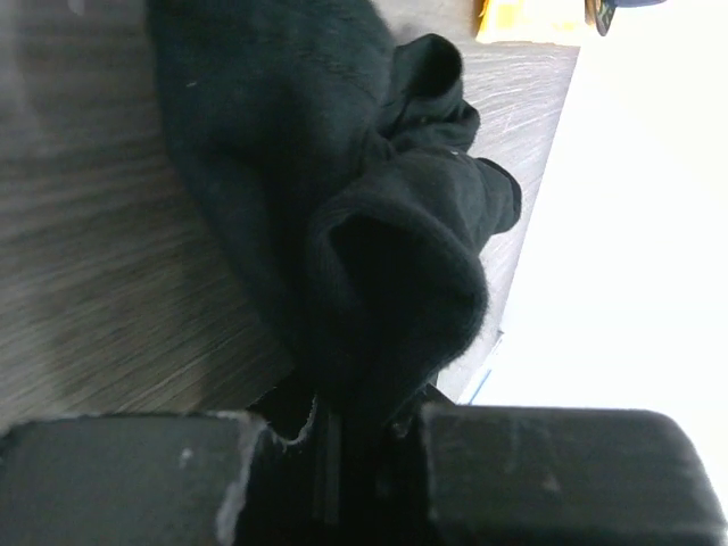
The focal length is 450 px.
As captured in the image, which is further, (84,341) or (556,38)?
(556,38)

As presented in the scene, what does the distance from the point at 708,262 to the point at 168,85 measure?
670 mm

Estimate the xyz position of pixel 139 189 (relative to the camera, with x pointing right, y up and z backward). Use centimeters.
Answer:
(-5.8, 2.2, -11.3)

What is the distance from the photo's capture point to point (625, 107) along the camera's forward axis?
557mm

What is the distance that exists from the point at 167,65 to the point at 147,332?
2.90 inches

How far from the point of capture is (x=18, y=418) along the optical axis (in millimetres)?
106

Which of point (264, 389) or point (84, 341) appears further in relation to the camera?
point (264, 389)

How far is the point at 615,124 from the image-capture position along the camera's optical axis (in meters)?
0.567

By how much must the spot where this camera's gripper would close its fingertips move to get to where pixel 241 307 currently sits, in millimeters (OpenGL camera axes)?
(-42, 6, -14)

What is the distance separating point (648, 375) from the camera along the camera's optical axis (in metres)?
0.657

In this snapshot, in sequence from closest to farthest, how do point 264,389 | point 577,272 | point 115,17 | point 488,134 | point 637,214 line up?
1. point 115,17
2. point 264,389
3. point 488,134
4. point 637,214
5. point 577,272

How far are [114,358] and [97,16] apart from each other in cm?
8.5

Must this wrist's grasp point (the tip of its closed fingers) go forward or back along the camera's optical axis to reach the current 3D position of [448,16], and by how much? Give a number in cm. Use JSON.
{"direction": "forward", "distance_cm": 7.0}

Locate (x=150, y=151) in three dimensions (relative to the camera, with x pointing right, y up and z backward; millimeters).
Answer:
(-54, 31, -112)

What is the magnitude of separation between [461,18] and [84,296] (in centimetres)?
22.1

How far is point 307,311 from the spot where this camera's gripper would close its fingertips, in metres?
0.043

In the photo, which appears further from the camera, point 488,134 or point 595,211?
point 595,211

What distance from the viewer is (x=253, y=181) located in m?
0.110

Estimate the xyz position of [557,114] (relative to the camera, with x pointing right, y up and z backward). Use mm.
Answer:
(235, 197, -541)

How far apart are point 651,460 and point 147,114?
119 millimetres

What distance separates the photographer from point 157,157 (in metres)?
0.115

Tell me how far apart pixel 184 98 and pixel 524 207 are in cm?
53.2

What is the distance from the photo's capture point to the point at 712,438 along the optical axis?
2.082ft

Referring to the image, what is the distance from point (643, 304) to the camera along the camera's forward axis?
2.050ft

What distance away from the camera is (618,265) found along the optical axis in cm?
62.4

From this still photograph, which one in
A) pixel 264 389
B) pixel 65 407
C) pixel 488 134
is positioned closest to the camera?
pixel 65 407

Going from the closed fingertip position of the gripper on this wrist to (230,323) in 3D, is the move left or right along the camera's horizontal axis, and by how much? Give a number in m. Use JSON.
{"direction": "left", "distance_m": 0.045}
